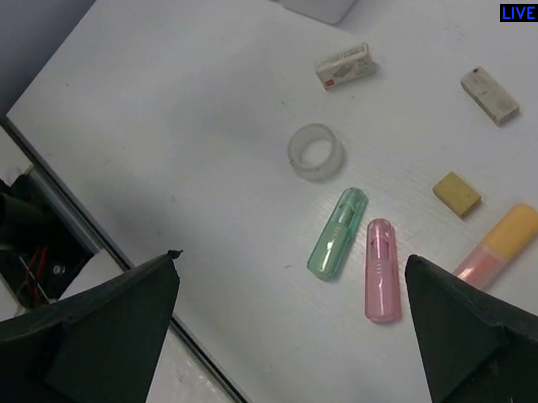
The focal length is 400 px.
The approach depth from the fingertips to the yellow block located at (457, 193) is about 13.7 cm.
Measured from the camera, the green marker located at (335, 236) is 34.6 cm away.
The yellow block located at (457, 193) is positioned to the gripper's right.
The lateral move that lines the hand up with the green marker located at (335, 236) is 3.0 cm to the right.
